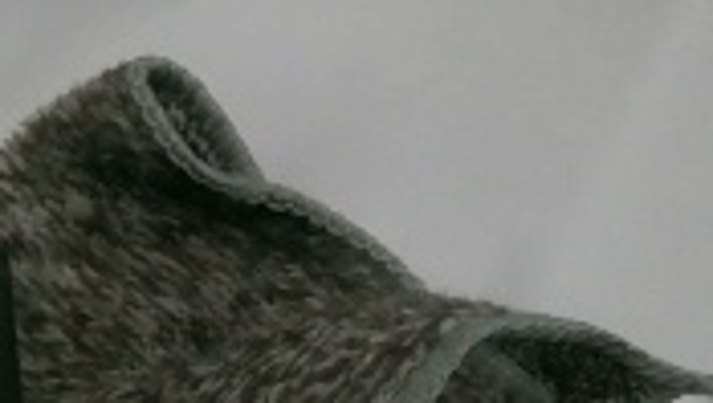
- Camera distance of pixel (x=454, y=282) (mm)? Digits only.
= 181
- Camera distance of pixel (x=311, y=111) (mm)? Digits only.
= 198
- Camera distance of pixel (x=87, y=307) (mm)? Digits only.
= 146
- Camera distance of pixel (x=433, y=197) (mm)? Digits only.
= 191
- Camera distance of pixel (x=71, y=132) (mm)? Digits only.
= 151
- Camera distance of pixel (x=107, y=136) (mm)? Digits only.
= 146
